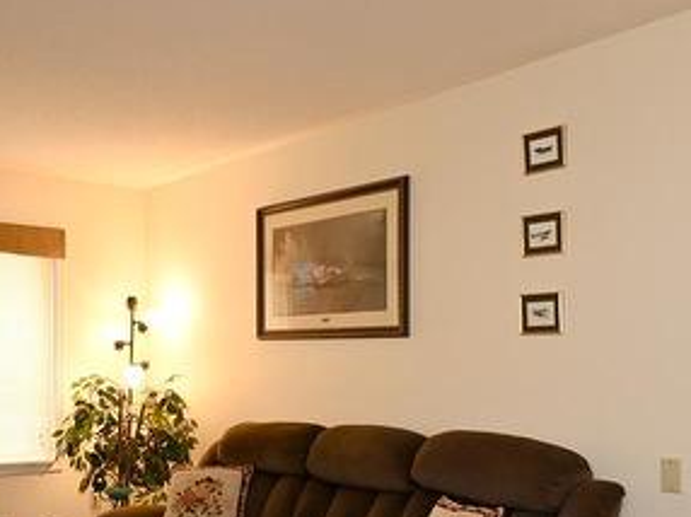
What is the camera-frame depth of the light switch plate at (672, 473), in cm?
274.2
